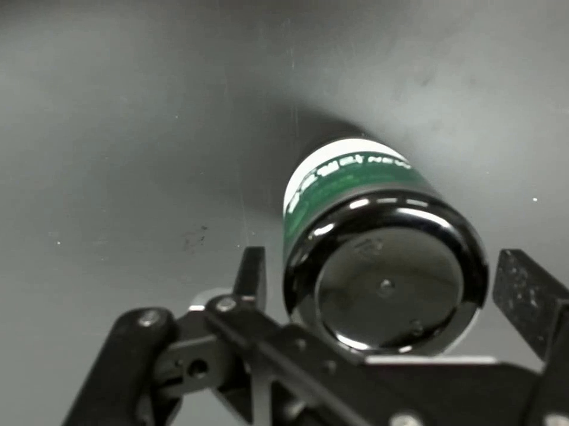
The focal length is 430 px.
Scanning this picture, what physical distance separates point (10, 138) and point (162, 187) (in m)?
0.080

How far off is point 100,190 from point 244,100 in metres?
0.094

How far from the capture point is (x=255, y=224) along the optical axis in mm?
248

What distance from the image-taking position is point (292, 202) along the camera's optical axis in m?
0.165

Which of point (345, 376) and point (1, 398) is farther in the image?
point (1, 398)

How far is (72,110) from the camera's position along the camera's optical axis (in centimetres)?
22.7

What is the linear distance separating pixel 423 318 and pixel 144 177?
168 millimetres

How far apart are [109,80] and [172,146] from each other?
4.3cm

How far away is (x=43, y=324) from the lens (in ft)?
0.897

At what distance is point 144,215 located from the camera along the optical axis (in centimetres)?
24.7

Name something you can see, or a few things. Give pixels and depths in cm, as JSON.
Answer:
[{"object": "scuffed table", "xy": [68, 177], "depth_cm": 24.0}, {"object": "bottle", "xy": [387, 286], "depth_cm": 12.7}]

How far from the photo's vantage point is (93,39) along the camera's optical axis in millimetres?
215

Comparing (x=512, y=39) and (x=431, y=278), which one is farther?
(x=512, y=39)

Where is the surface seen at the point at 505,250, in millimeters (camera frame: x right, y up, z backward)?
(80, -14, -154)

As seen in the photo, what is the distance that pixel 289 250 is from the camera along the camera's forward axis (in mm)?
133

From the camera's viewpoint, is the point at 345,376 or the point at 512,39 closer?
the point at 345,376

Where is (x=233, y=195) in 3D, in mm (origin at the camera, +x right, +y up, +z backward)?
(-28, 10, -242)

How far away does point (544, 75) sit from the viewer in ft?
0.716
